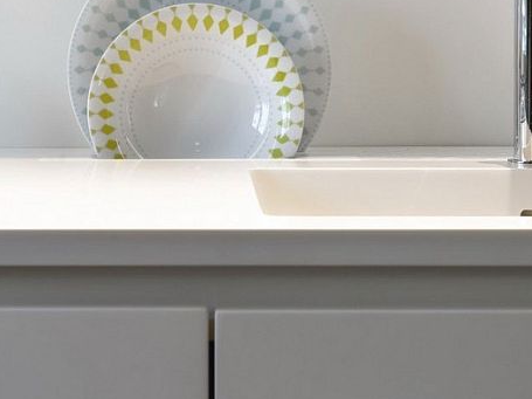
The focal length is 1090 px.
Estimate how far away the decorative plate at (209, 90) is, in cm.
118.7
